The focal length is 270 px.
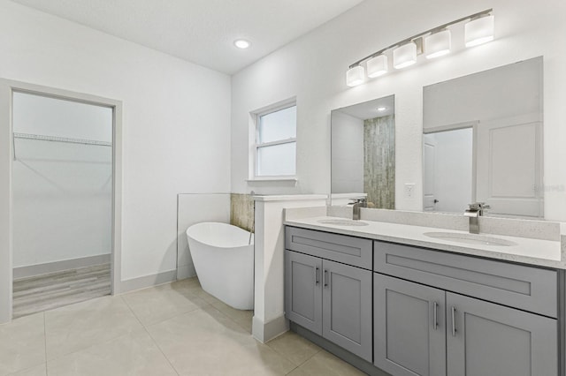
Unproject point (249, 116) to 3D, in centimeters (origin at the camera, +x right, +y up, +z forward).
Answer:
(-43, 94, 349)

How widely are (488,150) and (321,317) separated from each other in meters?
1.51

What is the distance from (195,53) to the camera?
10.4 feet

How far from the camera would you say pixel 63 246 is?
3.47 m

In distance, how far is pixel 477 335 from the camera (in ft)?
3.83

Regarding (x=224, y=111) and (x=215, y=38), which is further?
(x=224, y=111)

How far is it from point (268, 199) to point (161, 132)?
190cm

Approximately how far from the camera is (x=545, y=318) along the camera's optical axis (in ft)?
3.33

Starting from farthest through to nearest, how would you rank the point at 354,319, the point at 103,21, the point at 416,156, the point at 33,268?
1. the point at 33,268
2. the point at 103,21
3. the point at 416,156
4. the point at 354,319

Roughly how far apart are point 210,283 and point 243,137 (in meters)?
1.87

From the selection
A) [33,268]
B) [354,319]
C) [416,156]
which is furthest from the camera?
[33,268]

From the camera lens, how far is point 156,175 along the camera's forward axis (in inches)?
123

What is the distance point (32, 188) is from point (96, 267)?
1.26 meters

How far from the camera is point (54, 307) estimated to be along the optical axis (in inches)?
97.7

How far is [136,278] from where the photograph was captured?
9.69 feet

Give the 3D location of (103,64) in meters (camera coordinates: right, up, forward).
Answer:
(-1.84, 1.27, 2.76)

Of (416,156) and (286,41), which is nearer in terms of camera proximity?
(416,156)

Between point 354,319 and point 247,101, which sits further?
point 247,101

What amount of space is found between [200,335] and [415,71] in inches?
100

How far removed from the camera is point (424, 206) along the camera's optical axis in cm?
192

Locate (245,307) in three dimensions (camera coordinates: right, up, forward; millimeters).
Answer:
(-345, -1099, 2453)

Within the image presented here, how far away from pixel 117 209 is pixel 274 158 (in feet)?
5.96

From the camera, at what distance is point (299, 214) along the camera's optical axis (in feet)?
7.22
